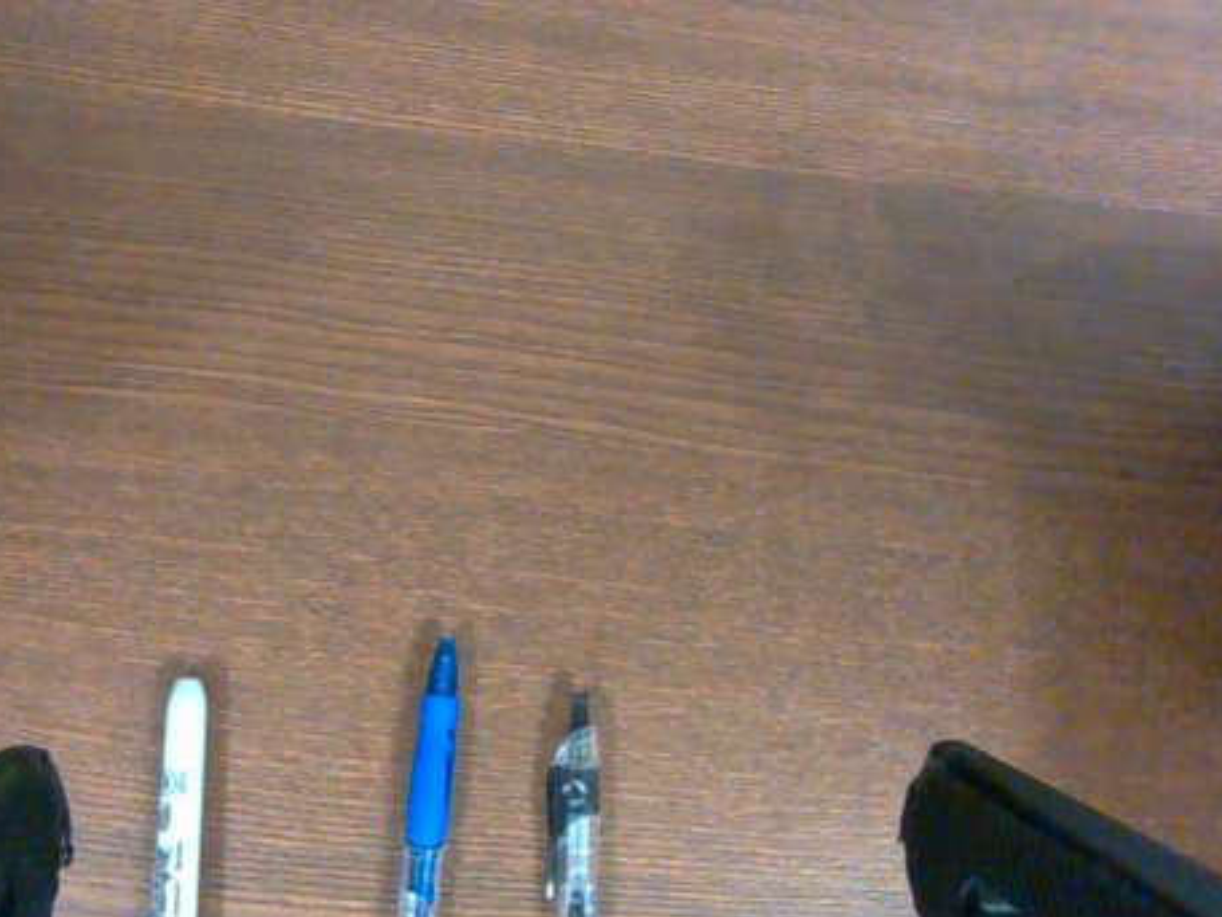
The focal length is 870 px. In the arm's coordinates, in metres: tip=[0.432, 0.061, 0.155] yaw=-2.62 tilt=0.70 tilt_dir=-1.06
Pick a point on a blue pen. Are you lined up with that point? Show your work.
Blue pen: at (440, 706)
Spot straight below the gripper: (485, 739)
Offset right in the picture ≈ -0.013 m
Offset up in the picture ≈ 0.008 m
Picture right, in the arm's axes = (cos(yaw), sin(yaw)) = (cos(-2.62), sin(-2.62)) = (-0.867, -0.498)
Picture up, in the arm's axes = (-sin(yaw), cos(yaw)) = (0.498, -0.867)
Move = offset right · picture right + offset up · picture up = -0.013 · (-0.867, -0.498) + 0.008 · (0.498, -0.867) = (0.015, 0.000) m
New position = tip + move = (0.432, 0.061) + (0.015, 0.000) = (0.447, 0.061) m
Length of the move = √(0.015² + 0.000²) = 0.015 m
Lined up (within 0.02 m)? 0.015 < 0.02, so yes
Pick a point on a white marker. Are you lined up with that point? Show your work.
White marker: at (186, 711)
Spot straight below the gripper: (485, 739)
Offset right in the picture ≈ -0.084 m
Offset up in the picture ≈ 0.006 m
Picture right, in the arm's axes = (cos(yaw), sin(yaw)) = (cos(-2.62), sin(-2.62)) = (-0.867, -0.498)
Picture up, in the arm's axes = (-sin(yaw), cos(yaw)) = (0.498, -0.867)
Move = offset right · picture right + offset up · picture up = -0.084 · (-0.867, -0.498) + 0.006 · (0.498, -0.867) = (0.076, 0.037) m
New position = tip + move = (0.432, 0.061) + (0.076, 0.037) = (0.508, 0.098) m
Length of the move = √(0.076² + 0.037²) = 0.085 m
Lined up (within 0.02 m)? 0.085 ≥ 0.02, so no
